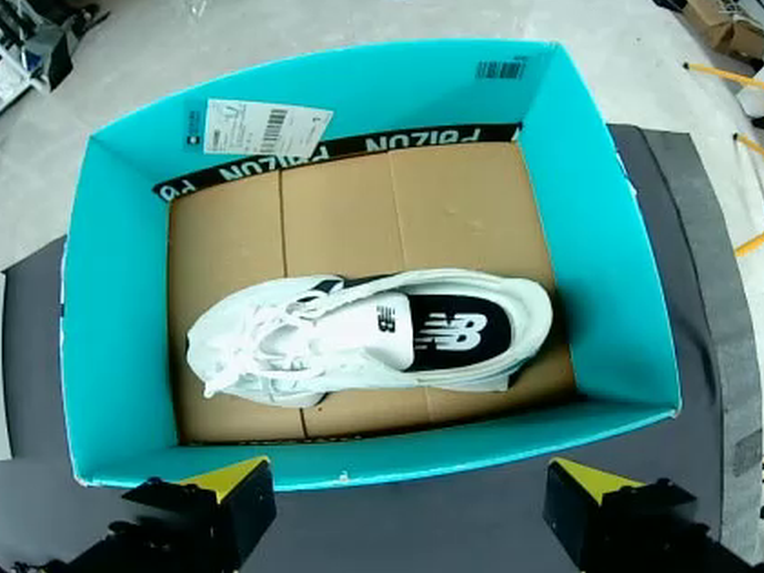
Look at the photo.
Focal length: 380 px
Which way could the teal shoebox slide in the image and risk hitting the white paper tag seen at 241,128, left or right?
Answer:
left
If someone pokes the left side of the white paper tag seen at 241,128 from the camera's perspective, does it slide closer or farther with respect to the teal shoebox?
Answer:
closer
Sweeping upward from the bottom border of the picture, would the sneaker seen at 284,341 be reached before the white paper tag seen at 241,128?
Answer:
yes
